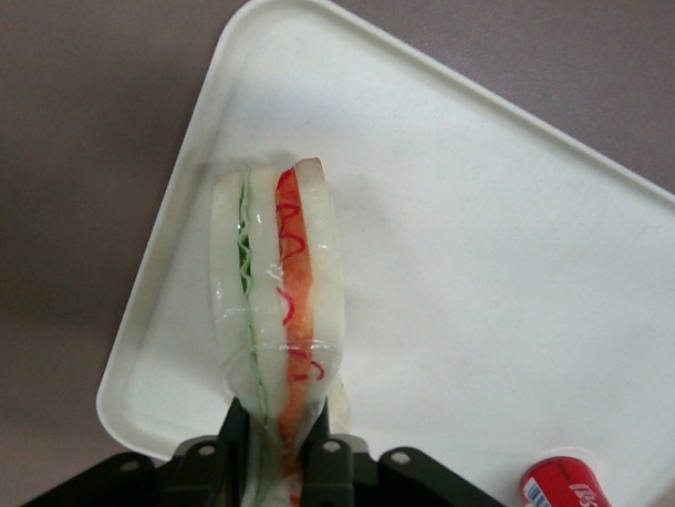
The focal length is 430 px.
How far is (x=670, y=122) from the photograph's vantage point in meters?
0.210

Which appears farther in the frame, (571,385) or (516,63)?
(571,385)

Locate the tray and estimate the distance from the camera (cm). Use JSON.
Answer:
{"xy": [512, 275], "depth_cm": 23.4}

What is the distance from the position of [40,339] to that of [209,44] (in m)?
0.188

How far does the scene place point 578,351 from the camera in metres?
0.253

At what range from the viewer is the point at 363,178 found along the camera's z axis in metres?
0.214

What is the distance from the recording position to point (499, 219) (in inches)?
8.78

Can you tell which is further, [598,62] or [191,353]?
[191,353]

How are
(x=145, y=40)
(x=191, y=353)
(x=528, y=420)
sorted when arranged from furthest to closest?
(x=528, y=420) → (x=191, y=353) → (x=145, y=40)

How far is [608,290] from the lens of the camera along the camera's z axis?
9.42 inches

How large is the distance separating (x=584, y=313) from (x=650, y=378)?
6.9 centimetres

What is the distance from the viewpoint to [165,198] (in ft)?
0.699

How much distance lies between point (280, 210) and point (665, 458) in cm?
31.9

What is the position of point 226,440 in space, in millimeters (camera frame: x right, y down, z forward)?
(-34, 57, 130)

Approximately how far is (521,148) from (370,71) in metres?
0.083

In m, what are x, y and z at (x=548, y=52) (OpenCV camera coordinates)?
(0.097, -0.093, 0.197)

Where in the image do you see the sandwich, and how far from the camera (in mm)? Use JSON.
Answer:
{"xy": [272, 287], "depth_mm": 135}

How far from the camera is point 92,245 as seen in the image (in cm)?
22.4

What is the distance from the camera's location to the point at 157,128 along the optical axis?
0.205 m
